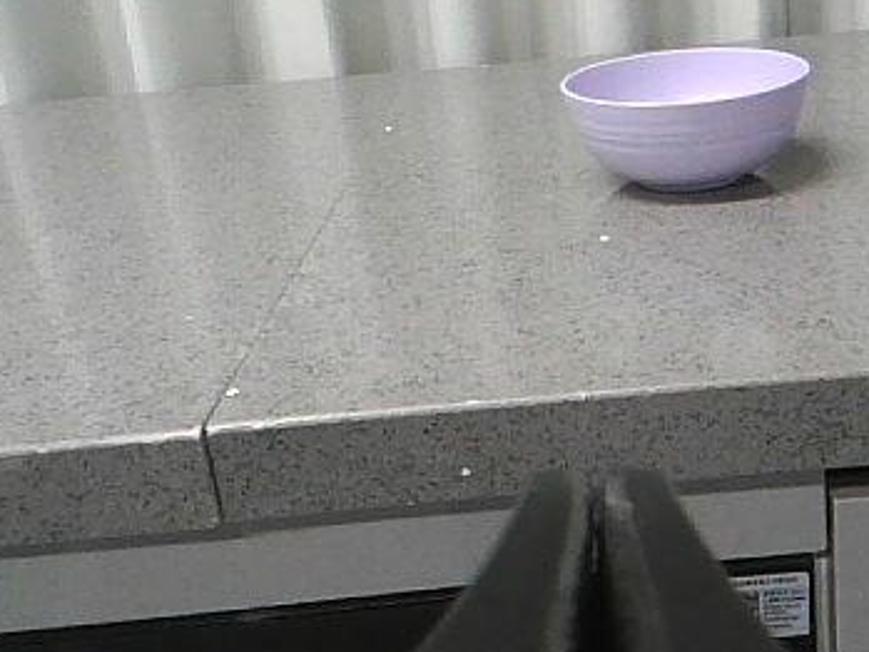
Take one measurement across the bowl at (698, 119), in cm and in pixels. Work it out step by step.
Physical size ≈ 11.7 cm
Opposite edges: (573, 119), (798, 119)
Size in pixels = 798 - 573 = 225 px
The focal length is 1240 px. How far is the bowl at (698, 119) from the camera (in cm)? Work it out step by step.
Depth = focal length · physical size / size in pixels = 1240 · 11.7 / 225 = 64.5 cm
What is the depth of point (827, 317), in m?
0.498
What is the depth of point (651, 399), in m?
0.452
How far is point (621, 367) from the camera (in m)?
0.470
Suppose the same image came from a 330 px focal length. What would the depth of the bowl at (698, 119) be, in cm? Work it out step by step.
Depth = focal length · physical size / size in pixels = 330 · 11.7 / 225 = 17.2 cm
